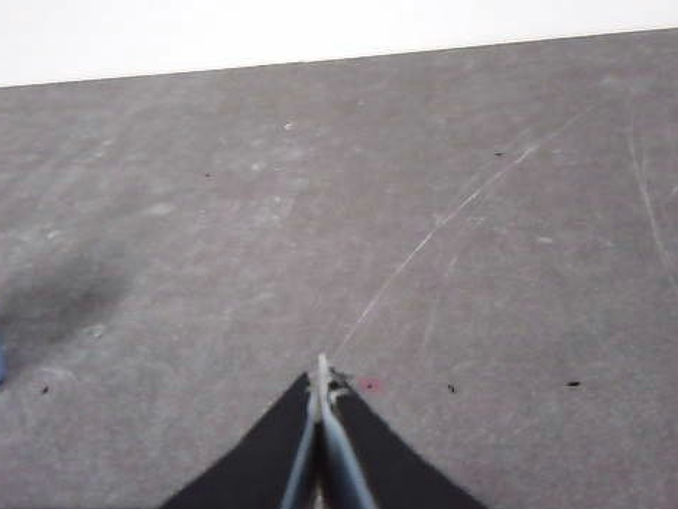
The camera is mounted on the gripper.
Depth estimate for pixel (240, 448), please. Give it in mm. about 94 mm
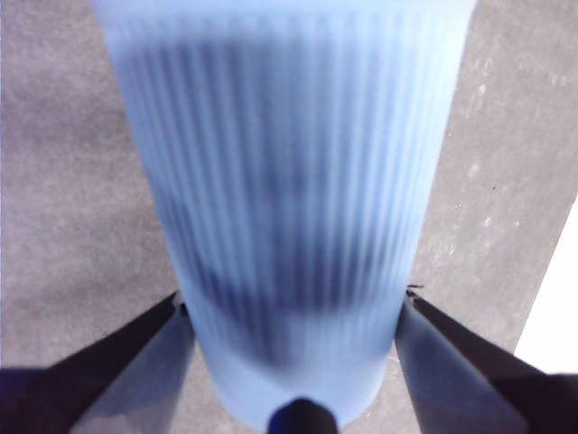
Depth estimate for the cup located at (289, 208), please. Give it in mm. about 68 mm
